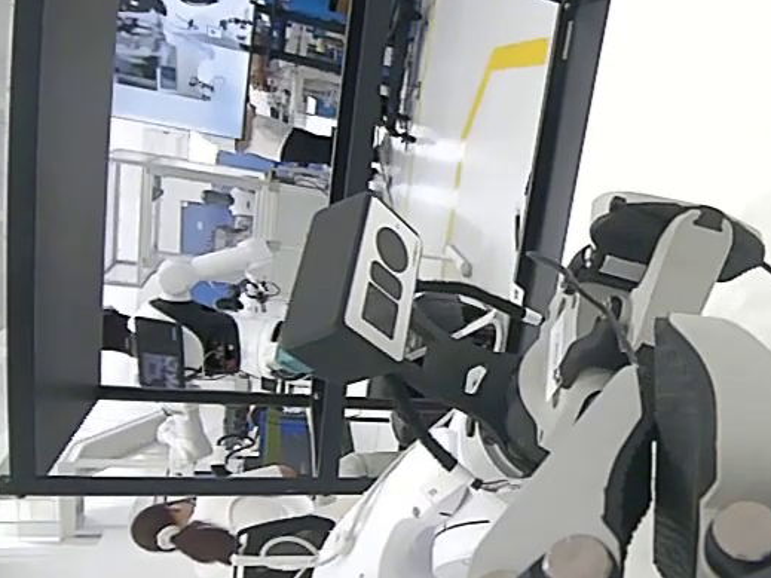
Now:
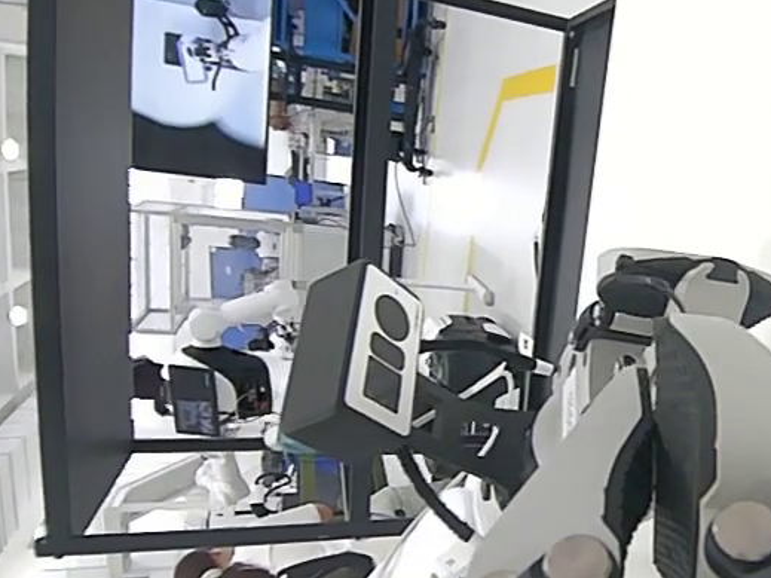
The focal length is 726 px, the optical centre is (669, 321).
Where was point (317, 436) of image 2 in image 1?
[316, 352]
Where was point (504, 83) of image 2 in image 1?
[494, 53]
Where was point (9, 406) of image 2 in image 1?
out of view
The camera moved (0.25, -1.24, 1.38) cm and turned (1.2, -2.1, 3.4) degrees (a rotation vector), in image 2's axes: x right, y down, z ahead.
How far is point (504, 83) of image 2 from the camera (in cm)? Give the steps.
In image 1: (494, 53)
Lens distortion: small
Without the rotation = (494, 53) rotated by (-1.2, 2.1, -3.4) degrees = (508, 82)
Disparity in x = 508 - 504 = 4 px, too small to triangulate
Depth by eye ≈ 345.2 cm
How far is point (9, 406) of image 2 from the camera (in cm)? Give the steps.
In image 1: out of view, so can't triangulate
Depth by eye ≈ 395.6 cm
